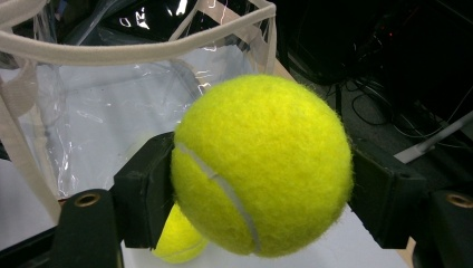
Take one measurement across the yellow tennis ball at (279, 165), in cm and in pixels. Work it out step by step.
Real size ≈ 5.8 cm
Edges: (172, 165), (350, 165)
Apparent size = 350 - 172 = 178 px
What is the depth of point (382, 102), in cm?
162.8
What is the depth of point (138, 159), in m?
0.08
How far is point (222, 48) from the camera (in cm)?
50.6
